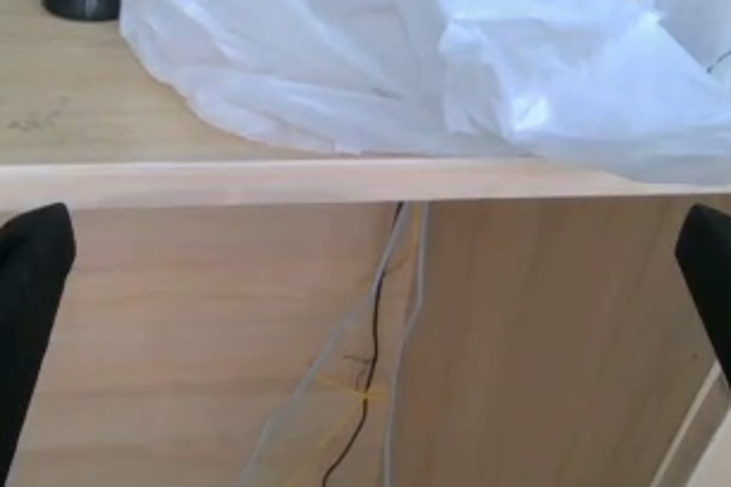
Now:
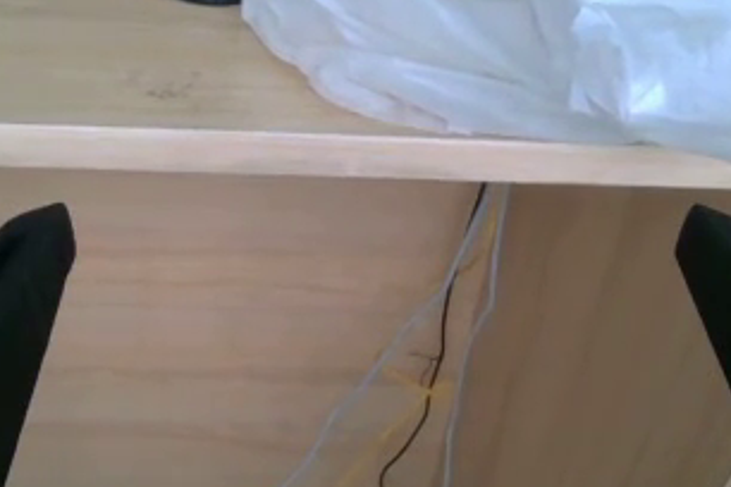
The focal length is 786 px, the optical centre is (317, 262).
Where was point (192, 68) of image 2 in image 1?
[63, 93]
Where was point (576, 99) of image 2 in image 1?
[453, 119]
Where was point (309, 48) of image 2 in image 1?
[187, 68]
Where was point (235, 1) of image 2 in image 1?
[113, 16]
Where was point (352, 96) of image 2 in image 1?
[233, 118]
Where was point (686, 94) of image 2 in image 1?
[571, 108]
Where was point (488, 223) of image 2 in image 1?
[412, 221]
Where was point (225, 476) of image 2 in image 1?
out of view
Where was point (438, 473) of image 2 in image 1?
[380, 474]
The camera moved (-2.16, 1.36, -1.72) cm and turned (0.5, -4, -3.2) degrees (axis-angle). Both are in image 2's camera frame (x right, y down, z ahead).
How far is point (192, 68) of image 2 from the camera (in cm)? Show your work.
Same point in image 1: (63, 93)
Lens distortion: small
Corrected for the turn = (63, 93) rotated by (-0.5, 4, 3.2) degrees = (132, 91)
Shift in x = 132 - 192 = -60 px
Pixels from centre = 132 - 317 = -185 px
Depth = (focal length × move right - pixels from centre × move ahead) / shift = (786 × (-2.16) - (-185) × (-1.72)) / (-60) = (-1697.76 - 318.2) / (-60) = -2015.96 / (-60) = 33.6 cm
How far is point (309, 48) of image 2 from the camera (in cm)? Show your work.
Same point in image 1: (187, 68)
Lens distortion: small
Corrected for the turn = (187, 68) rotated by (-0.5, 4, 3.2) degrees = (254, 72)
Shift in x = 254 - 309 = -55 px
Pixels from centre = 254 - 317 = -63 px
Depth = (focal length × move right - pixels from centre × move ahead) / shift = (786 × (-2.16) - (-63) × (-1.72)) / (-55) = (-1697.76 - 108.36) / (-55) = -1806.12 / (-55) = 32.8 cm
